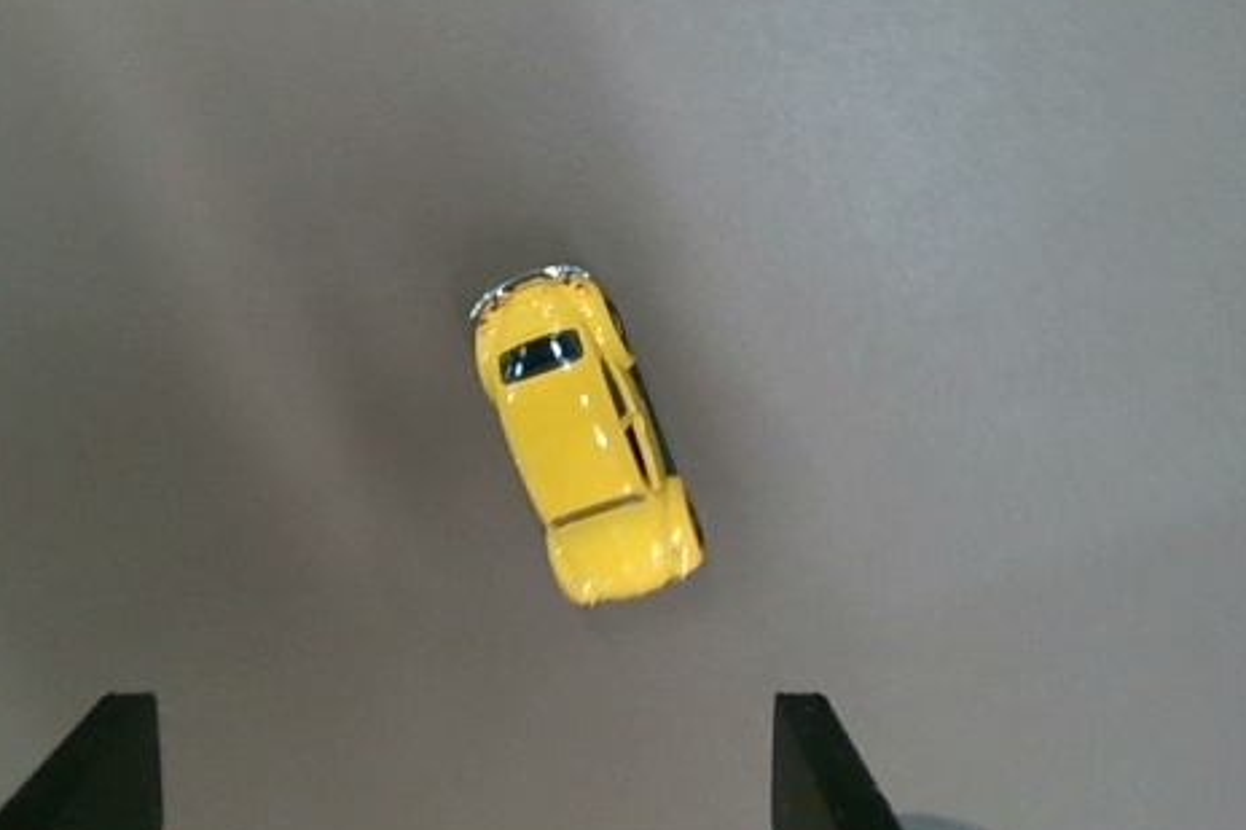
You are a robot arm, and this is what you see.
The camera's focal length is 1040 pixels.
Prompt: The car at (559, 374) — how wide is it in reality? Measure in metres.
Response: 0.05

Prompt: distance camera the car at (559, 374)
Measure in metres.
Response: 0.31

Prompt: wondering how long the car at (559, 374) is
Measure in metres.
Response: 0.11

